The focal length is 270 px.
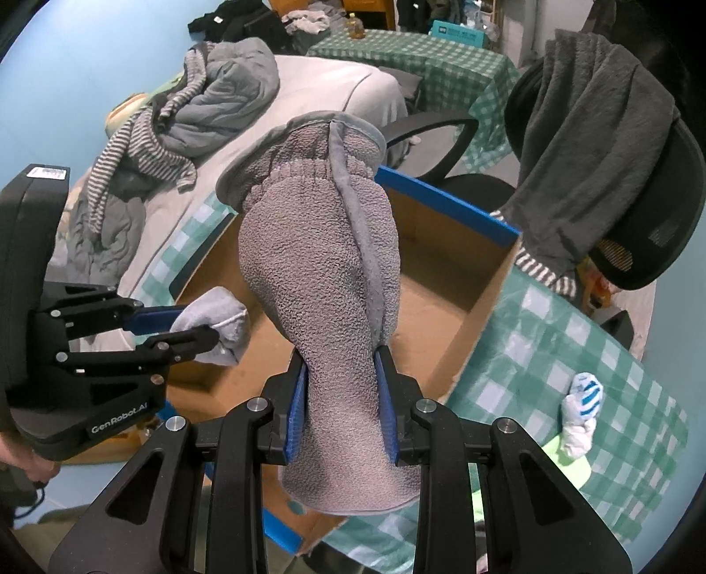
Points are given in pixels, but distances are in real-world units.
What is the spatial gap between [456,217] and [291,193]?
15.3 cm

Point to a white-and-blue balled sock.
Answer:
(581, 414)

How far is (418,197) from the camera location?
220 mm

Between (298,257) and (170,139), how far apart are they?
1023 mm

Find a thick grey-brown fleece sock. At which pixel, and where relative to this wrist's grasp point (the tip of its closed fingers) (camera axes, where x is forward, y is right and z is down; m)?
(318, 282), offset (-0.024, -0.010, -0.038)

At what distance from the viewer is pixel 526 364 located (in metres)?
0.23

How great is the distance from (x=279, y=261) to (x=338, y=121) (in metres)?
0.07

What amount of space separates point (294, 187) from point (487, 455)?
0.402ft

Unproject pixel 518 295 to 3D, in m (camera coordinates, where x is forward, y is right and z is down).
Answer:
(0.261, 0.199, 0.011)

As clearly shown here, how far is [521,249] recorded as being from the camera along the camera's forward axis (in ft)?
1.56

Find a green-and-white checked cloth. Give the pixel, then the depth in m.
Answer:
[569, 353], 0.223 m

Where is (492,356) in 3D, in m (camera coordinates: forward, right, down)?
(0.249, 0.158, 0.075)

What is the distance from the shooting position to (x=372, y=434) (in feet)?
0.31

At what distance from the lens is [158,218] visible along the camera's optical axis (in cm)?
83.3

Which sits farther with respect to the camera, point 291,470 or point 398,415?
point 291,470

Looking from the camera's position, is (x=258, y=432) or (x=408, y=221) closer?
(x=258, y=432)

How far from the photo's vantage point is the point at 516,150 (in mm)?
460

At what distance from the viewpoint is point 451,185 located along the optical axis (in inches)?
22.65

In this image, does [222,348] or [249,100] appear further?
[249,100]

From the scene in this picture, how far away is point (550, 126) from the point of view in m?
0.33
